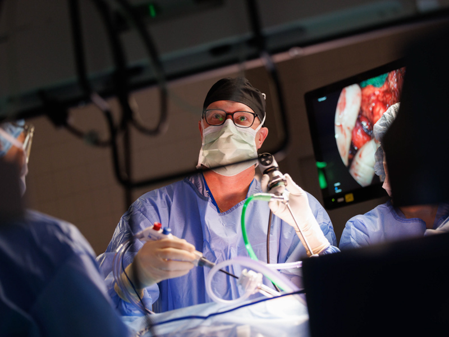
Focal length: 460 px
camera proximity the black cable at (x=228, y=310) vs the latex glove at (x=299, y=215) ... The black cable
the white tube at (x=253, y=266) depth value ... 89 centimeters
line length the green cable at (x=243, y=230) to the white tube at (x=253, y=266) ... 10 centimeters
